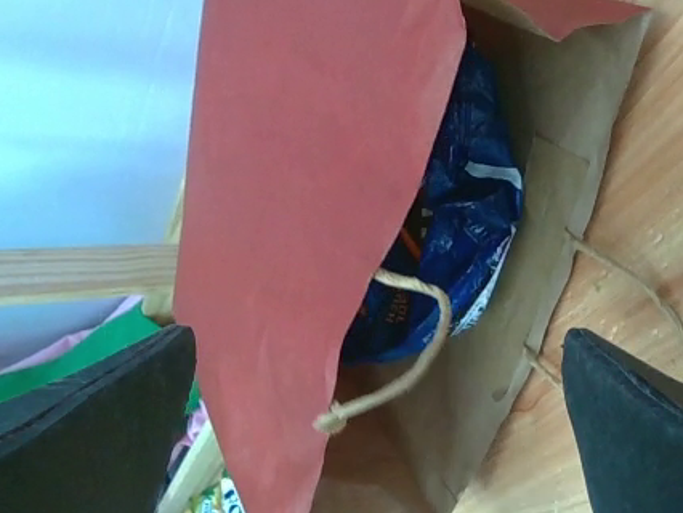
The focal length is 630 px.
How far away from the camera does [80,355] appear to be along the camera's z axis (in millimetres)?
906

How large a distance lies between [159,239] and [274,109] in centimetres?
57.6

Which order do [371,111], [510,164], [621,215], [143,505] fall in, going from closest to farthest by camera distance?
[143,505], [371,111], [621,215], [510,164]

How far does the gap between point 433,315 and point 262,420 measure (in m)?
0.11

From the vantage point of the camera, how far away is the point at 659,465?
91 millimetres

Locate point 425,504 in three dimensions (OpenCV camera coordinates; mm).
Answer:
(54, 160, 396)

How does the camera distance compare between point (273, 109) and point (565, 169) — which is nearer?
point (565, 169)

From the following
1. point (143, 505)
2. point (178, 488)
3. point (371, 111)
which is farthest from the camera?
point (178, 488)

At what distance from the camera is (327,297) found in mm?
292

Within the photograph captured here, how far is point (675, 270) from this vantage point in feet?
0.90

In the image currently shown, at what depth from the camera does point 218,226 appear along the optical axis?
1.354 ft

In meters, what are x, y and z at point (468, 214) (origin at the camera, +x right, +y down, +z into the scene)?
(0.070, -0.023, 0.338)

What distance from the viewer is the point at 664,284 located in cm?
28.1

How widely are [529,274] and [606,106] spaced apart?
0.333 ft

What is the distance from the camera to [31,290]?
0.53 m

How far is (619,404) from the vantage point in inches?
4.24

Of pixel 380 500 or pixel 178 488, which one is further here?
pixel 178 488

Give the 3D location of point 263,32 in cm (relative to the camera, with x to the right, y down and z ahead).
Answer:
(-4.2, -12.3, 35.0)

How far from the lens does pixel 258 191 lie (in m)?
0.36

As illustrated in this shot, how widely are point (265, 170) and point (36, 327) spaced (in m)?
0.72

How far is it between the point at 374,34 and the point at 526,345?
0.625ft

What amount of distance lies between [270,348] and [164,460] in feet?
0.68
